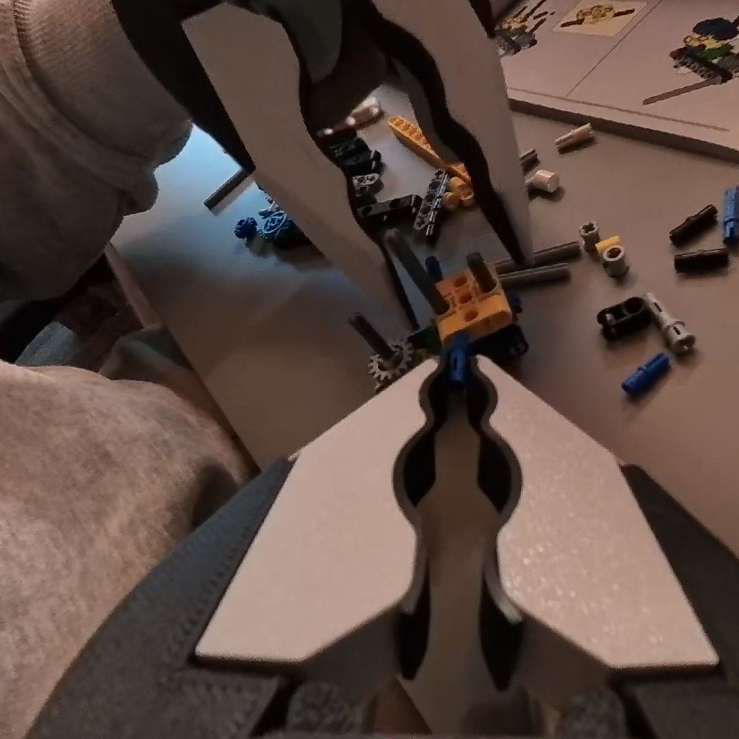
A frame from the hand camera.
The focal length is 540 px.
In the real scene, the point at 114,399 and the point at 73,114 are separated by 15 centimetres, point to point.
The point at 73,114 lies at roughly 28 centimetres from the camera.
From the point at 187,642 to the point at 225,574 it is 1 centimetre.
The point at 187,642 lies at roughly 7 centimetres from the camera.
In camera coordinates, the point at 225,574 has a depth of 8 centimetres.
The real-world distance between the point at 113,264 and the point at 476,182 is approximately 35 centimetres.
